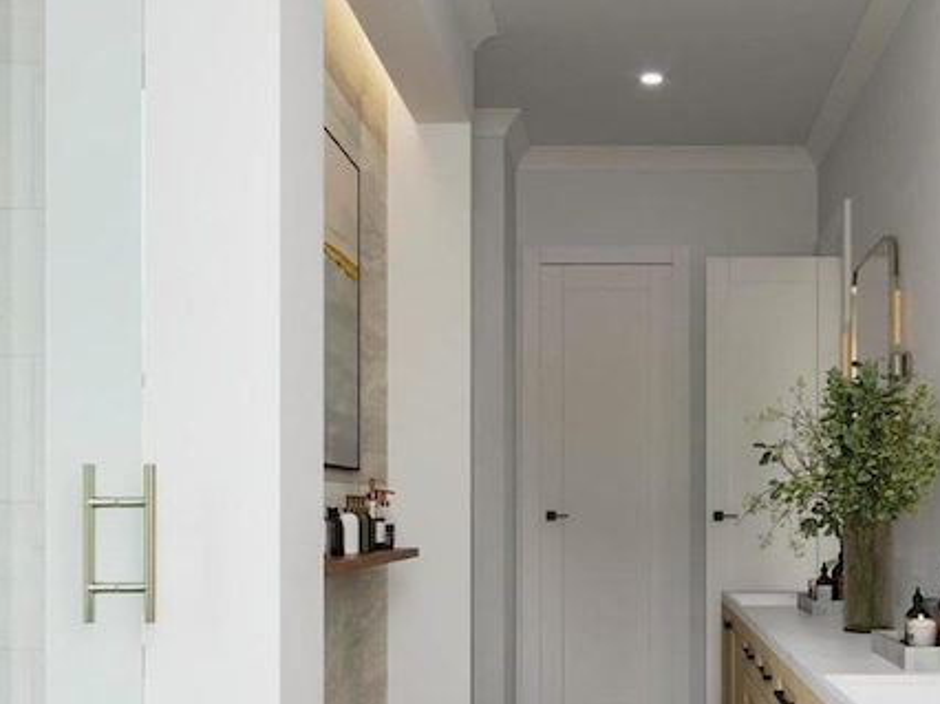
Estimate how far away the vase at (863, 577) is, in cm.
359.2
